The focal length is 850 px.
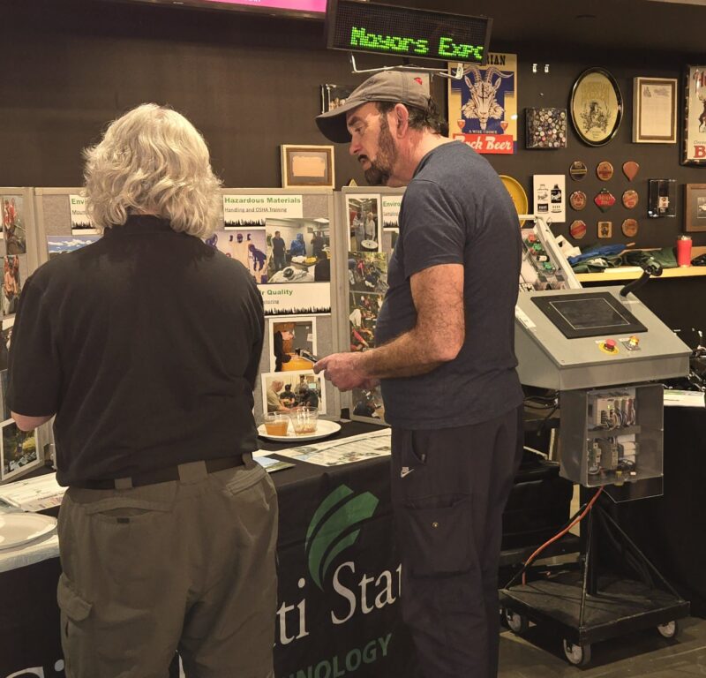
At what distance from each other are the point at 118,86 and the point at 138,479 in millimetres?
3245

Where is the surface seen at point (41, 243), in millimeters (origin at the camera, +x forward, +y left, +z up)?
(2354, 859, 264)

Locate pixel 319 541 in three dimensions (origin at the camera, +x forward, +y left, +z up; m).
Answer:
(2.26, 0.09, -0.54)

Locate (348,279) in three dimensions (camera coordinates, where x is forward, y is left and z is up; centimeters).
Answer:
(277, 2, 19)

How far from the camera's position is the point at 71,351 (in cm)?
141

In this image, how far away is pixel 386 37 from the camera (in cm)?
292

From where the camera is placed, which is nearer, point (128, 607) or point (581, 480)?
point (128, 607)

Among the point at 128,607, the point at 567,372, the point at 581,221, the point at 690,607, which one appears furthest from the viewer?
the point at 581,221

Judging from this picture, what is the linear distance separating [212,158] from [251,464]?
316cm

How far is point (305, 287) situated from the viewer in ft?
8.92

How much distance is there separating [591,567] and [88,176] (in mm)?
2183

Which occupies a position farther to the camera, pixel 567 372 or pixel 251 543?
pixel 567 372

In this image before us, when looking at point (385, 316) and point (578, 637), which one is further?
point (578, 637)

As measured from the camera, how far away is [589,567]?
9.55ft

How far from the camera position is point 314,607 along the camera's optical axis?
2250 millimetres

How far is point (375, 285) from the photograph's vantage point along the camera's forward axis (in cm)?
274

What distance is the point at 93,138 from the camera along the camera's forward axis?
4180 millimetres

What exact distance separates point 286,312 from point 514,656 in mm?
1364

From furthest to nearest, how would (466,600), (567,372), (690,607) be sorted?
(690,607) > (567,372) > (466,600)

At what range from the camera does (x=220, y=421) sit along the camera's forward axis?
150cm

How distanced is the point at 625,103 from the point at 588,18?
1076 mm

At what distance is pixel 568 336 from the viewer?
2.60m

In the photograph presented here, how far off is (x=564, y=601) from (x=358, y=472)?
41.6 inches
